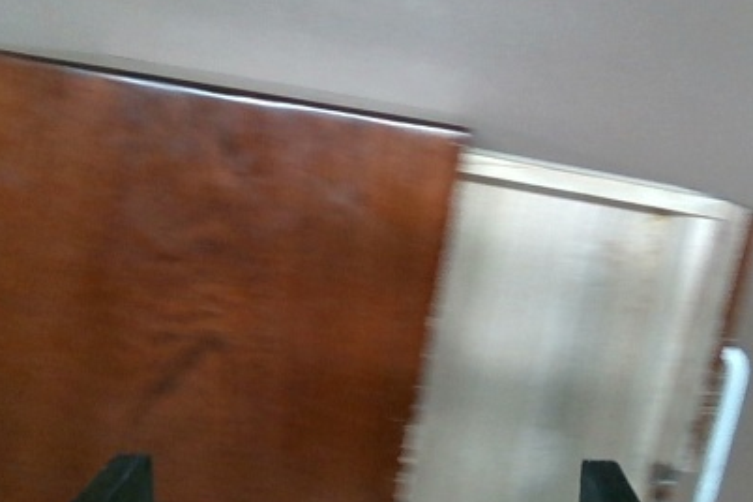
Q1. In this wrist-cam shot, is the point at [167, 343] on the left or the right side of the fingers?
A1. left

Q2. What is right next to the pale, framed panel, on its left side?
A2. A glossy reddish-brown wooden panel is directly to the left of the pale one.

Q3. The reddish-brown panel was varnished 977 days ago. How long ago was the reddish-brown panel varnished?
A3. 977 days ago

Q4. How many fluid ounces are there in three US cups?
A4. There are 24 US fluid ounces in three US cups.

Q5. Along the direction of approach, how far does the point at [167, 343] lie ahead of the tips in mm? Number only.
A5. 172

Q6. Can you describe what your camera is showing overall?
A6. The view is tilted and blurry, with a shiny reddish-brown wooden panel filling much of the left side. Beside it is a pale, framed section with a white, bar-like piece near the right edge, and a plain greyish surface stretches across the top. Two dark tips, probably your gripper's fingers, show along the bottom.

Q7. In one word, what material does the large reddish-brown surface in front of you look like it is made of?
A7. Wood

